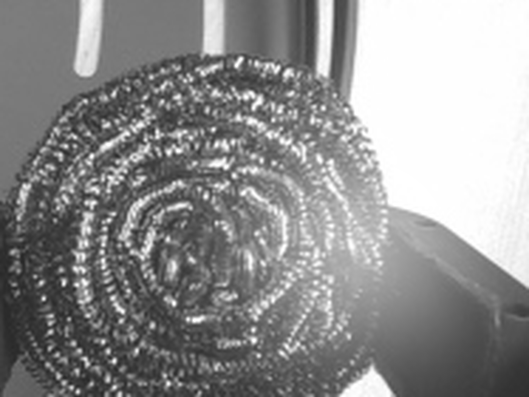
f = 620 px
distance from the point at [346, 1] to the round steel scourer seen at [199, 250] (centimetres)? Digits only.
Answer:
12.4
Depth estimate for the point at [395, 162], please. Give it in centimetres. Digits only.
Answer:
21.2
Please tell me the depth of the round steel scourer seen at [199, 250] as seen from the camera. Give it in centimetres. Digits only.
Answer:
6.9
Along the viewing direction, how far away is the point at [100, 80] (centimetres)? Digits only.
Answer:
19.0
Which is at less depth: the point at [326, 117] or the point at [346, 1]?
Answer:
point at [326, 117]
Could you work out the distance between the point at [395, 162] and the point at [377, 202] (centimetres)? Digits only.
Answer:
13.8
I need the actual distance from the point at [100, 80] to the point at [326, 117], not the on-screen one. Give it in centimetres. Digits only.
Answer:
13.2
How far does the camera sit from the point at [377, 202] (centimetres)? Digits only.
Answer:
7.7
